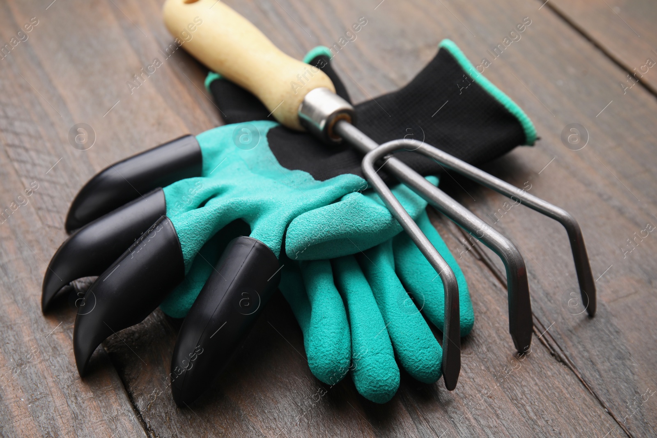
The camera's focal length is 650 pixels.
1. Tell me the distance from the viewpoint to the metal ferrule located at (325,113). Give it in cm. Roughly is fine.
34
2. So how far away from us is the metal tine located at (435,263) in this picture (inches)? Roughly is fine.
10
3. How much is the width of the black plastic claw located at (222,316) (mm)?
24
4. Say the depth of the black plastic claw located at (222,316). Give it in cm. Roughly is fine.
26
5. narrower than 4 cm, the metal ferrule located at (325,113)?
Yes.
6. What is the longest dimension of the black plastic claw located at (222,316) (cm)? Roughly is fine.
7
